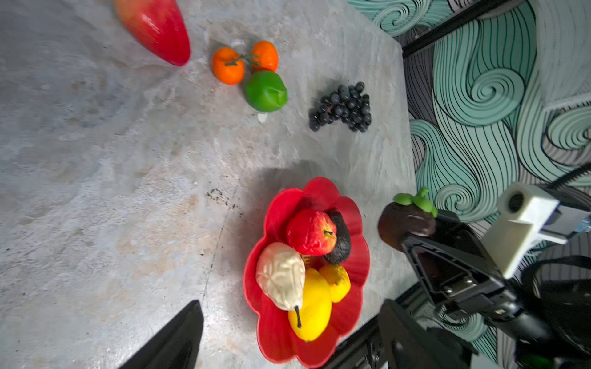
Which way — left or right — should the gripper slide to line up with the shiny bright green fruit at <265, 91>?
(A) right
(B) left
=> (B) left
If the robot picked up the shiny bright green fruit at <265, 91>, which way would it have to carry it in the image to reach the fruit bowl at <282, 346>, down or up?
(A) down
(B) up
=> (A) down
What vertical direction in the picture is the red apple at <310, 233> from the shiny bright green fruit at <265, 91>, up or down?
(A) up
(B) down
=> (B) down
